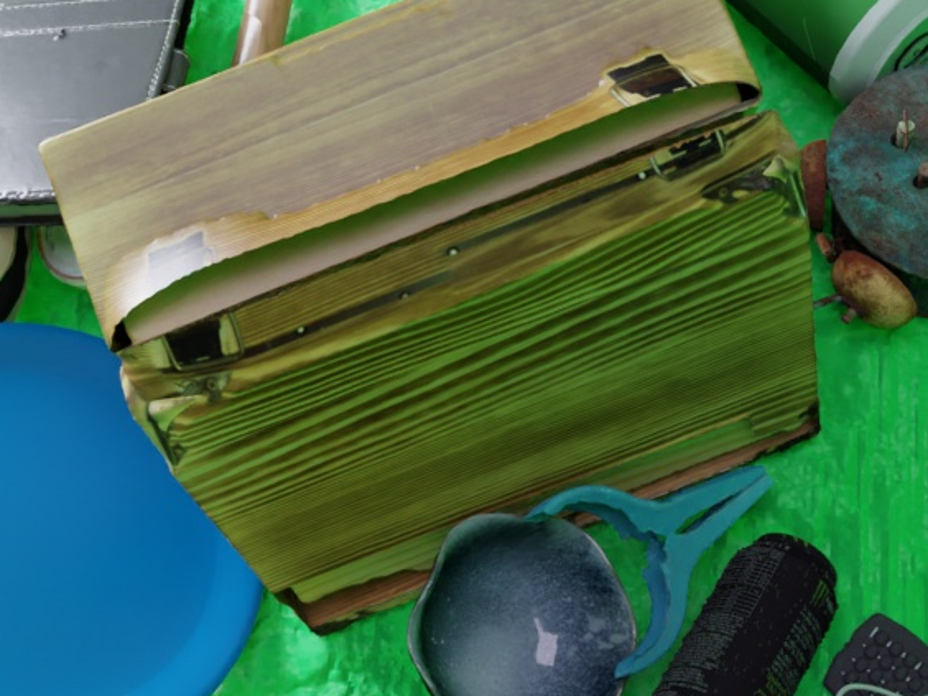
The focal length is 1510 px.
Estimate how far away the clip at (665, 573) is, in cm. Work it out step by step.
Edge pixels: (761, 467), (617, 677)
Real size ≈ 11.5 cm
Apparent size = √((761 - 617)² + (677 - 467)²) = 255 px
Distance from the camera = focal length · real size / apparent size = 1510 · 11.5 / 255 = 68.1 cm
